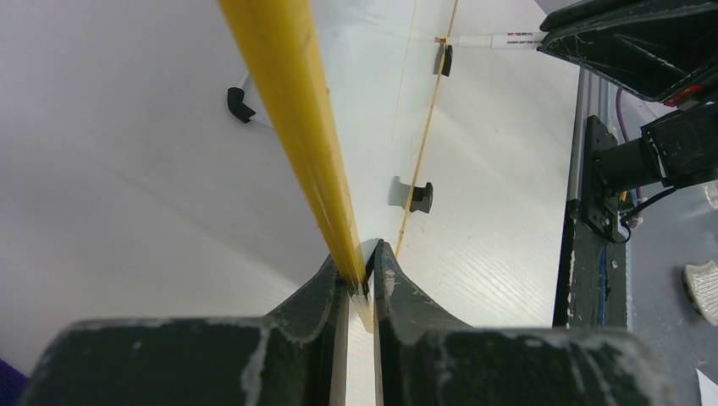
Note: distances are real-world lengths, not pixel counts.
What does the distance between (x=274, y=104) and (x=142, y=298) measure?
188 mm

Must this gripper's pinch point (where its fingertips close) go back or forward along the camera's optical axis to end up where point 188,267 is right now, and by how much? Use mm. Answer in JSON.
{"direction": "forward", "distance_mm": 60}

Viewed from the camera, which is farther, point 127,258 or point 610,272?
point 610,272

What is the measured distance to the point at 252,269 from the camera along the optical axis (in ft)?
0.750

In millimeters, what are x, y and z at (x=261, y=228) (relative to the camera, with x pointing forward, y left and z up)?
(239, 68, -16)

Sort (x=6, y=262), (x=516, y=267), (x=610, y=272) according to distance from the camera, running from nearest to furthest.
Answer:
(x=6, y=262) → (x=516, y=267) → (x=610, y=272)

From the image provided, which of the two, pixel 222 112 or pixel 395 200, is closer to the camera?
pixel 222 112

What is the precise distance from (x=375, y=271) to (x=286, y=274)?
0.142 metres

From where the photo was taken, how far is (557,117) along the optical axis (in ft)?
1.659

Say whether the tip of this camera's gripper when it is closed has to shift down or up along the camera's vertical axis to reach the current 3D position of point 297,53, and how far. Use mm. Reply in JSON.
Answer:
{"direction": "up", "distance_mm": 38}

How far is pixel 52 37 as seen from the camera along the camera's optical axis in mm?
205

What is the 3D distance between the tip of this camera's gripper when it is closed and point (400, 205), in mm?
157

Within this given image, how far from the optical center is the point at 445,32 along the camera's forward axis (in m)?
0.411

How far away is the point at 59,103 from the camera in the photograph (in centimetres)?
19.8

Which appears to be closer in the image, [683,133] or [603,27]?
[603,27]

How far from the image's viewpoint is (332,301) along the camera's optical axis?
0.290ft

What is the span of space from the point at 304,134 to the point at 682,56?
0.255 m

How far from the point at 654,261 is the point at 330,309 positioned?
64.2 cm

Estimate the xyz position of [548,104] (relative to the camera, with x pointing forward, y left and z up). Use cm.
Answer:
(50.1, -25.3, 13.7)

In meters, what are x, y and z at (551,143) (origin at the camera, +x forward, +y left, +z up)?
(0.478, -0.245, 0.080)

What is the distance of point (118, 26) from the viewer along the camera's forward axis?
226mm

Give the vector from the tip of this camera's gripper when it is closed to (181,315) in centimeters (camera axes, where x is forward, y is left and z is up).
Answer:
(5.2, 9.9, -4.3)

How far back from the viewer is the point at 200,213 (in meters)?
0.221

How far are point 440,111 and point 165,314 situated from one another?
296mm

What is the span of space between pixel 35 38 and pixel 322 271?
223mm

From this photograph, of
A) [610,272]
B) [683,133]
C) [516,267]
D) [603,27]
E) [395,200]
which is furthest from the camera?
[610,272]

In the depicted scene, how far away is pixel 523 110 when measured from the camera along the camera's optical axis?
460mm
